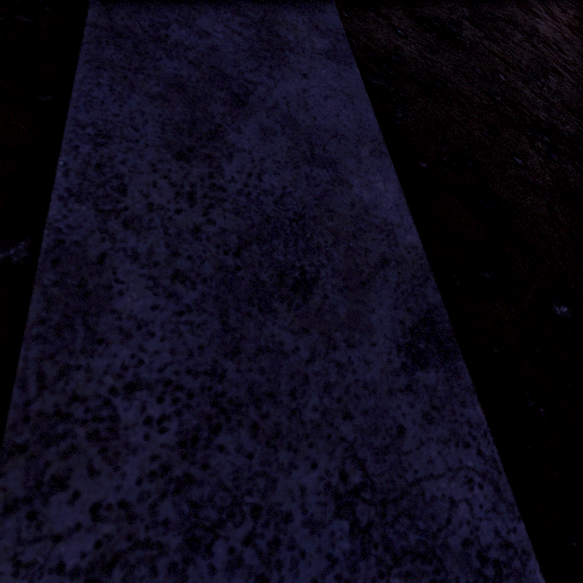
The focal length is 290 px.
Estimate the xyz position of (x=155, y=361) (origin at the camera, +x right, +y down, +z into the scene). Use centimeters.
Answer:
(-16, 8, 34)

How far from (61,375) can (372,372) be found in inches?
15.0

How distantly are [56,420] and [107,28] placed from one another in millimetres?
669

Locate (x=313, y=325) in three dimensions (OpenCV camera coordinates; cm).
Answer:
(3, 5, 43)

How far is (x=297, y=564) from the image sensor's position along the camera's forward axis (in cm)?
31

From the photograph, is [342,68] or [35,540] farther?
[342,68]

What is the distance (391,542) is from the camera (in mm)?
345

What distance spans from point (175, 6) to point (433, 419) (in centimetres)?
95

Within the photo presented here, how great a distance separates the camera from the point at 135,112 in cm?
48

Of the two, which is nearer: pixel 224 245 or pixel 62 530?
pixel 62 530

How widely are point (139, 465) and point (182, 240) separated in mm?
275

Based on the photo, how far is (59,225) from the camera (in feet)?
1.21

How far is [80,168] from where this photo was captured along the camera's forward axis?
1.34 ft

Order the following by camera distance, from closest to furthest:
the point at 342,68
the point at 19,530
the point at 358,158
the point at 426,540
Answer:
the point at 19,530 → the point at 426,540 → the point at 358,158 → the point at 342,68

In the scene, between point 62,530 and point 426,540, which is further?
point 426,540

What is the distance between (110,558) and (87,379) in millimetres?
166

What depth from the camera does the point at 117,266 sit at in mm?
372

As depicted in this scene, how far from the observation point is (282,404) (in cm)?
37

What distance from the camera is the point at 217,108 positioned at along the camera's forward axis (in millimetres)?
545

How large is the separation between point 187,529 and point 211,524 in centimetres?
2

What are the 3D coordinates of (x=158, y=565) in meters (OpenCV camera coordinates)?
(-0.13, 0.26, 0.27)

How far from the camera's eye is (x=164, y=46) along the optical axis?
568mm

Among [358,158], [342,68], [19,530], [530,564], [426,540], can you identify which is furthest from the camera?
[342,68]
